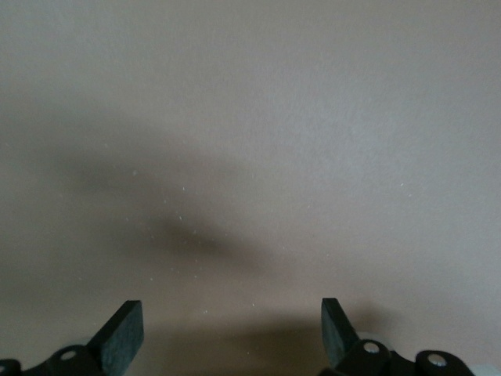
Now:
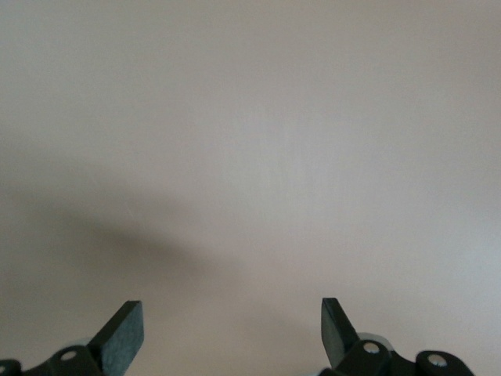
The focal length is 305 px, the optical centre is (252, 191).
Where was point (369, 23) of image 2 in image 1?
out of view
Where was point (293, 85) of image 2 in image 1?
[409, 44]
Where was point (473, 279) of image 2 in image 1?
out of view
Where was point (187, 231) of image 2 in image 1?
[249, 242]
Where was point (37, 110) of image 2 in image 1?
[63, 79]
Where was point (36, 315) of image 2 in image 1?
[67, 331]
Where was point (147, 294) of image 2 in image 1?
[196, 317]
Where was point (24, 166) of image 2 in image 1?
[50, 152]
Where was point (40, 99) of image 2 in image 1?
[67, 64]
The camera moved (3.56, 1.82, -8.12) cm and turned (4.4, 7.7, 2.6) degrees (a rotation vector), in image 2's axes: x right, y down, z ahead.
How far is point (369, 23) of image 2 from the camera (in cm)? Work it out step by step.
Match in image 1: out of view, so can't triangulate
Depth by eye ≈ 33.4 cm
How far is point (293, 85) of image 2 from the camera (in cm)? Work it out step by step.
Match in image 1: (409, 44)
Lens distortion: small
With the camera's turn undone = (409, 44) rotated by (-4.4, -7.7, -2.6) degrees = (351, 73)
Disparity in x = 351 - 293 = 58 px
Pixels from centre = 351 - 252 = 99 px
Depth = (focal length * move right - pixels from centre * move ahead) / disparity = (305 * 3.56 - 99 * (-8.12)) / 58 = (1085.8 - (-803.88)) / 58 = 1889.68 / 58 = 32.6 cm
